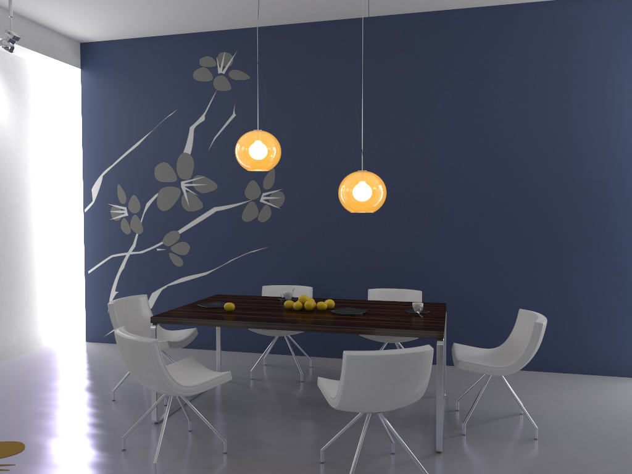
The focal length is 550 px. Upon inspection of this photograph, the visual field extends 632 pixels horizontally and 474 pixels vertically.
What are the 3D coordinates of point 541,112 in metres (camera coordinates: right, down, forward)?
(2.12, -1.18, 5.16)

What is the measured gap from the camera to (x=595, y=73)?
5.03 meters

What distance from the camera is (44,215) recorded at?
20.4 feet

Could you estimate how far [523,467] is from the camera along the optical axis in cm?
328

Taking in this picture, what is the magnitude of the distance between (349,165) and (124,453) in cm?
339

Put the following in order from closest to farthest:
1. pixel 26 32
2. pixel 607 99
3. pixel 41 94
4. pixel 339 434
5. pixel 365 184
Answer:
pixel 339 434, pixel 365 184, pixel 607 99, pixel 26 32, pixel 41 94

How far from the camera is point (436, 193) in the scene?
5424mm

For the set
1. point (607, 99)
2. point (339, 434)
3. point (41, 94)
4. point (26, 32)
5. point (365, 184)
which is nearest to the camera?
point (339, 434)

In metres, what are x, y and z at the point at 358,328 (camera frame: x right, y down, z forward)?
(0.27, 0.59, 3.55)

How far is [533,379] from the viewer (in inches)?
198

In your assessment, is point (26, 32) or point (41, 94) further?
point (41, 94)

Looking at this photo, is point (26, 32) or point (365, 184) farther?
point (26, 32)

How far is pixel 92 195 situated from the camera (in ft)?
21.0

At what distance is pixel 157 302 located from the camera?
6242 mm

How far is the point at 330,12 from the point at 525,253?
3.02 meters

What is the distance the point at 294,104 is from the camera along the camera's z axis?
5744 mm

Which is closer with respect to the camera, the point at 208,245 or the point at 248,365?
the point at 248,365

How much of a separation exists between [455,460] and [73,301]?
202 inches

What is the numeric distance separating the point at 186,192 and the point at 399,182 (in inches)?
92.8

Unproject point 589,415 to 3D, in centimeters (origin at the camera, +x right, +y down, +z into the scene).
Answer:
(206, 134, 411)

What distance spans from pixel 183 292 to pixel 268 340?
3.66 ft

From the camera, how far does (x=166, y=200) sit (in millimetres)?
6159

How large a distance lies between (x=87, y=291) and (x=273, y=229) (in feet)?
7.97
